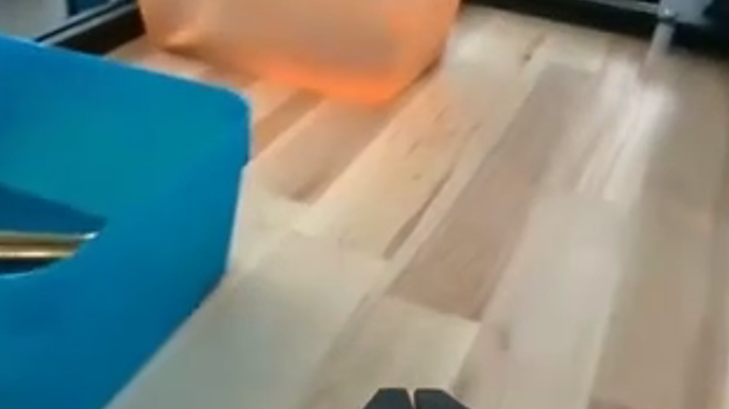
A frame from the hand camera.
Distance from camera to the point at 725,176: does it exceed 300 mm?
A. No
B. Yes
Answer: B
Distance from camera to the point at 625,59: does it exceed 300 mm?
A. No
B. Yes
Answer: B
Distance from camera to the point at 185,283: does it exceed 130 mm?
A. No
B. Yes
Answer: B
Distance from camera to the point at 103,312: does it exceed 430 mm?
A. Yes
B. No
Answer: B
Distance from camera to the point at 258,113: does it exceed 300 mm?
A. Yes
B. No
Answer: A
